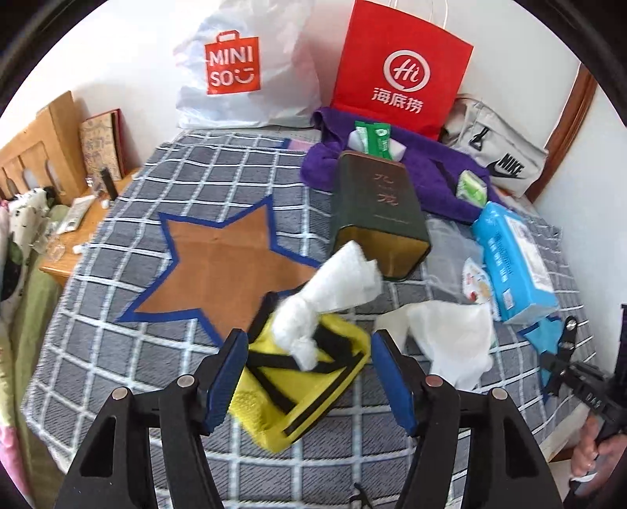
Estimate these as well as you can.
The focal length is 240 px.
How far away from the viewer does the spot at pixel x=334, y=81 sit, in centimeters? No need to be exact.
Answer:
~35 centimeters
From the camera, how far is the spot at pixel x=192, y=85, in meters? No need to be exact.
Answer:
~0.26 meters
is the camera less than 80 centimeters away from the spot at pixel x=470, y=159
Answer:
Yes
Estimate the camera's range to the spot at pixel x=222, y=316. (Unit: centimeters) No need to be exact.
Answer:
~18 centimeters
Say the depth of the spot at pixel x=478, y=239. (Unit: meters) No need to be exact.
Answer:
~0.28 meters
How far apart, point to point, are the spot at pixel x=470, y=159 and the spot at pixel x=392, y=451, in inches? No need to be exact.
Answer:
~21 inches
